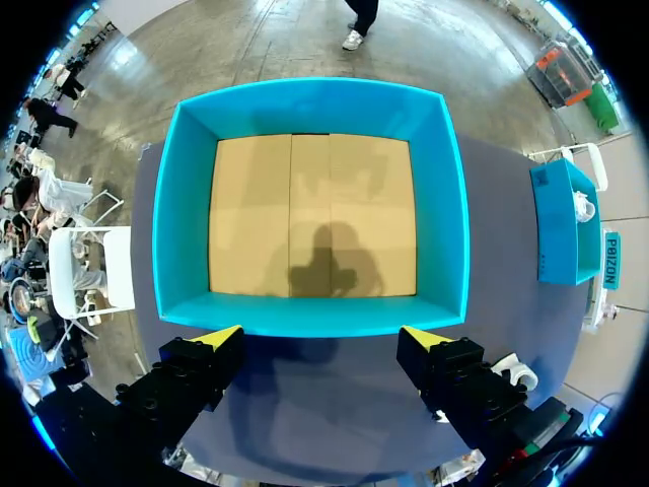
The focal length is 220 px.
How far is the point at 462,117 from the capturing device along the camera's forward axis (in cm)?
111.9

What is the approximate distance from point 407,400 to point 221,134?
63.7cm

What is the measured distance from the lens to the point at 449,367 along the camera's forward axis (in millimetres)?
63

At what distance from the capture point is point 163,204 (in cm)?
21.3

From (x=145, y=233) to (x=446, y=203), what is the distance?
54.7 centimetres

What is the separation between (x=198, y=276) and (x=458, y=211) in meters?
0.38

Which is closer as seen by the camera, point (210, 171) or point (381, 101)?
point (381, 101)

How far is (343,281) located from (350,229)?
83 mm

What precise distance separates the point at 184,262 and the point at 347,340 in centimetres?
29.0

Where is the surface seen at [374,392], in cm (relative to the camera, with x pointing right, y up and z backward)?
(10.2, -28.1, -34.4)

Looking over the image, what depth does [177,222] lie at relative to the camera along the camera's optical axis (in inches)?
9.74

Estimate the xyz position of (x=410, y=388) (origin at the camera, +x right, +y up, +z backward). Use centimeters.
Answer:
(17.9, -28.4, -34.4)

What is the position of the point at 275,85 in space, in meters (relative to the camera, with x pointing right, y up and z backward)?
(-0.060, 0.208, -0.211)

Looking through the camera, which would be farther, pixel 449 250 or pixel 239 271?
pixel 239 271

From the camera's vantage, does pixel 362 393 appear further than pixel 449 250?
Yes

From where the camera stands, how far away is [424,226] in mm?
310

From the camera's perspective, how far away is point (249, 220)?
1.107 feet

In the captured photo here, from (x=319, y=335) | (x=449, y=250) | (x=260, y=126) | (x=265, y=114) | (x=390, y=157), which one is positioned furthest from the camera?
(x=390, y=157)

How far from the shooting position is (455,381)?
54mm

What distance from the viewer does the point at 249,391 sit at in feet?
1.12

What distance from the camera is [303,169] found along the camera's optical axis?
33.8 centimetres

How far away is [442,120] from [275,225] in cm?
29.6

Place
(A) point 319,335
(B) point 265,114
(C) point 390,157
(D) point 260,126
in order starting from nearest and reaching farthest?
1. (A) point 319,335
2. (B) point 265,114
3. (D) point 260,126
4. (C) point 390,157
